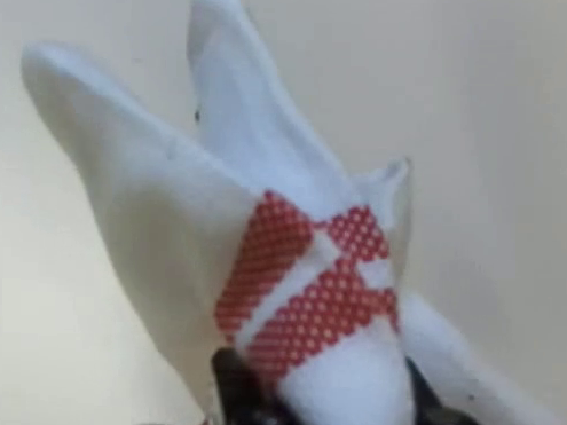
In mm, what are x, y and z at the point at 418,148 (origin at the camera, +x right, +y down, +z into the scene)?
(56, -26, 373)

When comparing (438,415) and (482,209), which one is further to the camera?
(482,209)

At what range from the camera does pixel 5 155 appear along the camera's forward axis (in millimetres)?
353

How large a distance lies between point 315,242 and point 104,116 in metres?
0.052

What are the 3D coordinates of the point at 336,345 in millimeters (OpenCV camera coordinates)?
(8, 21, 136)

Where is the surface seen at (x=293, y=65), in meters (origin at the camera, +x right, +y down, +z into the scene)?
(0.003, -0.061, 0.364)

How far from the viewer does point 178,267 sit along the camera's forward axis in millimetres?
158

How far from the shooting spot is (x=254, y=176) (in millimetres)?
155

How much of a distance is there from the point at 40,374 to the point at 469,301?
192 mm

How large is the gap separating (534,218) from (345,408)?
0.273 meters

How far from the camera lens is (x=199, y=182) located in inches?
6.06

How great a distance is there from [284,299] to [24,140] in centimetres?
24.4

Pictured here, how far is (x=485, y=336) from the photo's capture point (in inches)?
15.16

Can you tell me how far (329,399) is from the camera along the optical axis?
129 millimetres

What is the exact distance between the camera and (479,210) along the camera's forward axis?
0.379 metres

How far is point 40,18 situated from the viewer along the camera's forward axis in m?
0.350

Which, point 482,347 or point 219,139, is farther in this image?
point 482,347

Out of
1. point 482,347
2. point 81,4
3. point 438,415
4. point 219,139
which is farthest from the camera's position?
point 482,347

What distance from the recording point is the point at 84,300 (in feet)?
1.189

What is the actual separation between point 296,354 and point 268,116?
4.8 centimetres

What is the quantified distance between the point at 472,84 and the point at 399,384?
0.849ft

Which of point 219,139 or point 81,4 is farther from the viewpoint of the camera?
point 81,4

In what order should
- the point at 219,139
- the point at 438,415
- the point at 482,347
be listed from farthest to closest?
the point at 482,347 > the point at 219,139 > the point at 438,415
